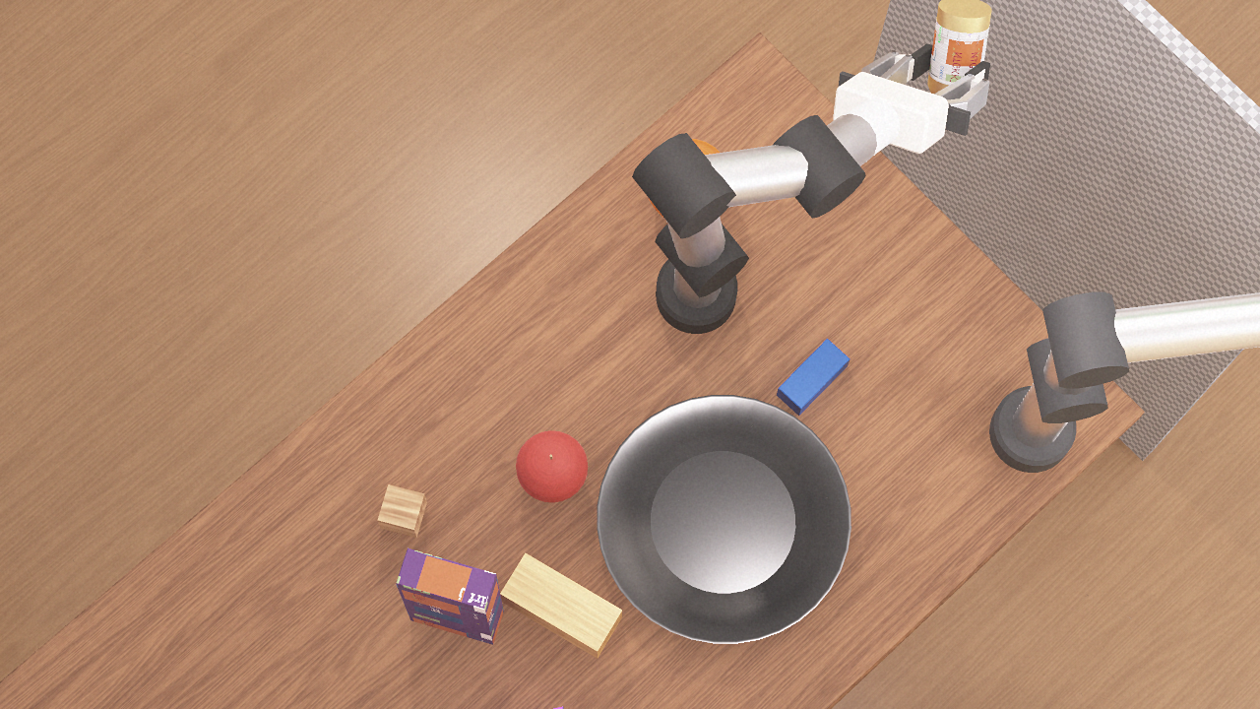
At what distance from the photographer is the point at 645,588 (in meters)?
2.247

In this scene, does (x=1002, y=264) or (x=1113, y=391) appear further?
(x=1002, y=264)

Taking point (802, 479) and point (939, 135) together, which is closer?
point (939, 135)

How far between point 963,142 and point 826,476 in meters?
0.739

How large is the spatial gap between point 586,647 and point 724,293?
36.6 centimetres

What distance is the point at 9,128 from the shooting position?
10.701ft

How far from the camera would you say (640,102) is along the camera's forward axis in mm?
3285

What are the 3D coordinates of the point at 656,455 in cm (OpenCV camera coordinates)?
(2.5, 9.6, 228.9)

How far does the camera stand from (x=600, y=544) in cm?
225.2

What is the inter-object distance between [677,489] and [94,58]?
138.2 cm

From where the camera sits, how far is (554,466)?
2231mm

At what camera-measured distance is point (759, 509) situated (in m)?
2.282

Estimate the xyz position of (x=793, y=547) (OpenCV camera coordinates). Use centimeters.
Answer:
(15.5, 18.3, 227.1)

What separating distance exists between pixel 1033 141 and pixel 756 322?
21.53 inches

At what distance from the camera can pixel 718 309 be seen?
2.306 m

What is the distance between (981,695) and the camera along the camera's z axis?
3.058m

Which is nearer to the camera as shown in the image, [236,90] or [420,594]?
[420,594]

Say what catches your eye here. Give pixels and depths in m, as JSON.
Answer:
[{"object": "block", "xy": [813, 377], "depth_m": 2.297}, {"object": "box", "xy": [451, 596], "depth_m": 2.078}]
